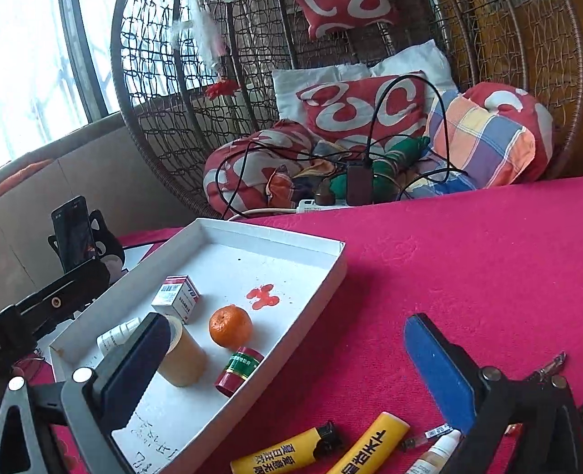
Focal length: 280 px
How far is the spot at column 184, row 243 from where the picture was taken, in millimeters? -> 404 mm
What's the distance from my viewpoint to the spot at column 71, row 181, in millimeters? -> 474 mm
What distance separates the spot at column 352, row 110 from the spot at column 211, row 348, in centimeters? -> 69.1 cm
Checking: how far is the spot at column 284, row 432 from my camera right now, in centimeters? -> 17.1 cm
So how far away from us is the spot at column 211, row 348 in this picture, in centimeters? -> 25.4 cm
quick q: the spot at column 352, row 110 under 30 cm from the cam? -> no
